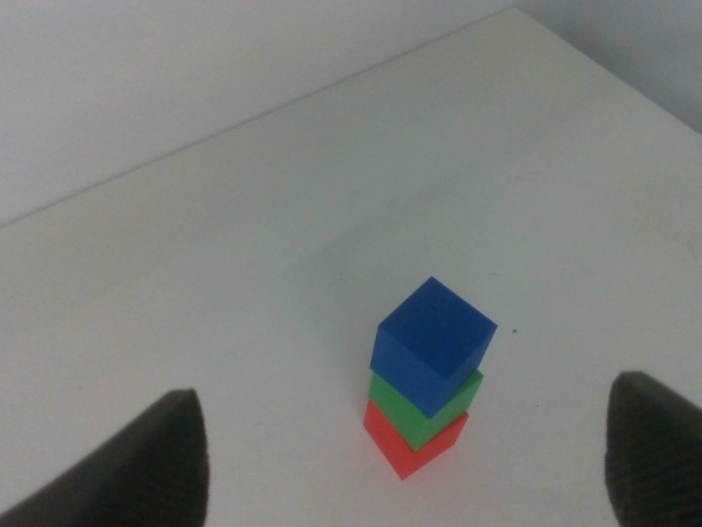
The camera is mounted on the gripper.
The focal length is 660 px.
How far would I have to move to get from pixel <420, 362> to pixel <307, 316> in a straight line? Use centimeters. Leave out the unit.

20.9

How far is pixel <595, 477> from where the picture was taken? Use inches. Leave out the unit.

18.6

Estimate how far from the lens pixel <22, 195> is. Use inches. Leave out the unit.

22.4

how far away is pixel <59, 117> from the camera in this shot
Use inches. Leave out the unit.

21.3

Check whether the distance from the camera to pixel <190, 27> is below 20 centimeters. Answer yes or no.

No.

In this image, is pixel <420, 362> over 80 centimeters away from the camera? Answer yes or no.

No.

